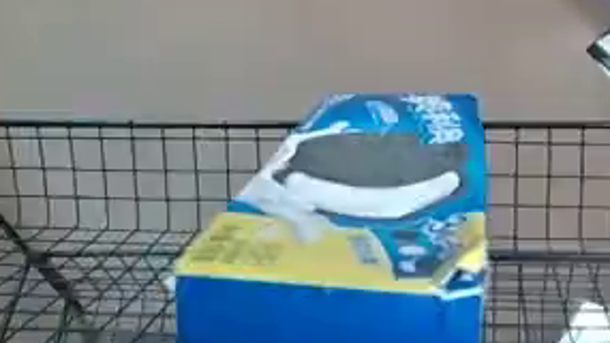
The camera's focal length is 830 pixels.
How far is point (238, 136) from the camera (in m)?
0.532
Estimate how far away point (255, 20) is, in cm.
59.6
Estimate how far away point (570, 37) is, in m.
0.571
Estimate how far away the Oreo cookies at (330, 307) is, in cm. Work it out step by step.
Physical span ≈ 5.6 cm
Endpoints: (173, 300), (481, 314)
Span in pixels = √((481 - 173)² + (314 - 300)²) = 308 px
Distance = focal length × physical span / span in pixels = 830 × 5.6 / 308 = 15.1 cm
